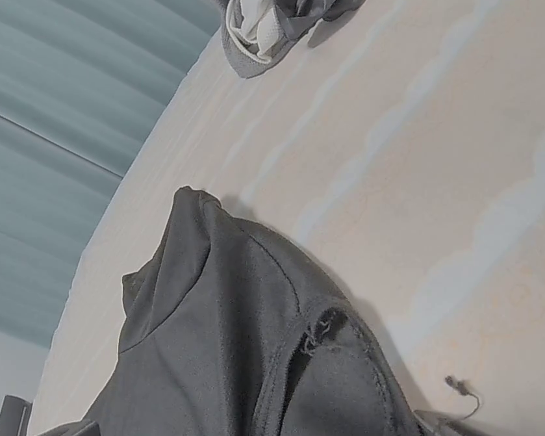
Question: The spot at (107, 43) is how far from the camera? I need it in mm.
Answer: 1229 millimetres, roughly.

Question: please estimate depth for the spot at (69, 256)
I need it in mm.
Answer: I'd estimate 1762 millimetres.

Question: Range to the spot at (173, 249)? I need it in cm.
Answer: Close to 26.2 centimetres.

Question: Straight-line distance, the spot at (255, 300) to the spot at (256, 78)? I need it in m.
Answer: About 0.290 metres.

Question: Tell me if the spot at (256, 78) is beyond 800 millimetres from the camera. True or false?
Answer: False.

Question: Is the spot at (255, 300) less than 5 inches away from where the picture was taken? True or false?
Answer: False.

